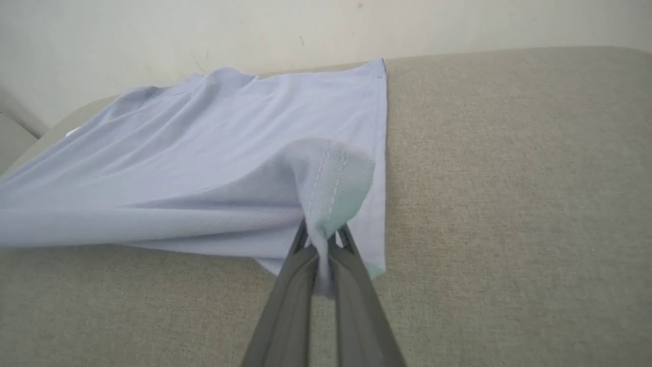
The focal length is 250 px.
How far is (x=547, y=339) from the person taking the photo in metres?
0.139

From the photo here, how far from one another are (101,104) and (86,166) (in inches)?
9.90

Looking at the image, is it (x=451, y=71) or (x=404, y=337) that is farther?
(x=451, y=71)

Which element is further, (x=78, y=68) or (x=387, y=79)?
(x=78, y=68)

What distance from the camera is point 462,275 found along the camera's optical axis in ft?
0.542

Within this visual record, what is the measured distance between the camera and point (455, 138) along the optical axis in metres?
0.236

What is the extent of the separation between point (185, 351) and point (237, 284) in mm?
53

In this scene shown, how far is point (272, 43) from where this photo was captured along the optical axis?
1.826ft

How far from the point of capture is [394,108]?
11.08 inches

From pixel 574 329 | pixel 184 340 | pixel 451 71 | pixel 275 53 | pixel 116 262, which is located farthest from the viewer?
pixel 275 53

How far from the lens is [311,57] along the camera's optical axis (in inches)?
22.53

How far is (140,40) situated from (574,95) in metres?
0.813

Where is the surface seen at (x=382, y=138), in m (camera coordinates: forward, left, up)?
(0.244, -0.056, 0.042)

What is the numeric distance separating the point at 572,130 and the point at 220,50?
2.129 ft

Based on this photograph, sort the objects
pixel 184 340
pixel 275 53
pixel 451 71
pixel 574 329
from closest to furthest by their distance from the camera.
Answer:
1. pixel 574 329
2. pixel 184 340
3. pixel 451 71
4. pixel 275 53

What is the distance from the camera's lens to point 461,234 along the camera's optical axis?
0.180 metres

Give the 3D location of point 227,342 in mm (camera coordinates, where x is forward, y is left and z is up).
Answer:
(167, 65, -108)

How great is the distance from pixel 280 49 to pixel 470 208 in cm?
53.7

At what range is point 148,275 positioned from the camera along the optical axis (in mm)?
205

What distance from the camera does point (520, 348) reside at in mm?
140

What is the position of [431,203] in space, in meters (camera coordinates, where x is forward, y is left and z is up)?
(0.197, -0.084, -0.016)

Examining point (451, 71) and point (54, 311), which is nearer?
point (54, 311)

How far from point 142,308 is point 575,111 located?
0.431 metres
